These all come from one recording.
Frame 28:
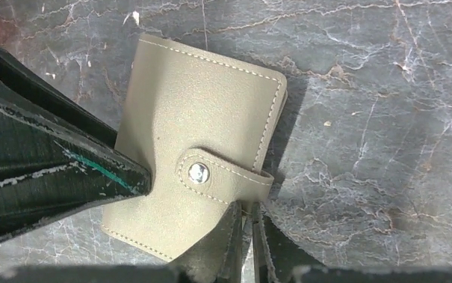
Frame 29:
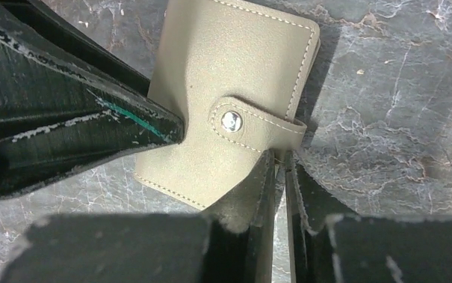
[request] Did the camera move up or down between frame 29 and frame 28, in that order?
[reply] Up
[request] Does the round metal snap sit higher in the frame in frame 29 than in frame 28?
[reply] Yes
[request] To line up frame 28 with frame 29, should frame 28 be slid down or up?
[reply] Up
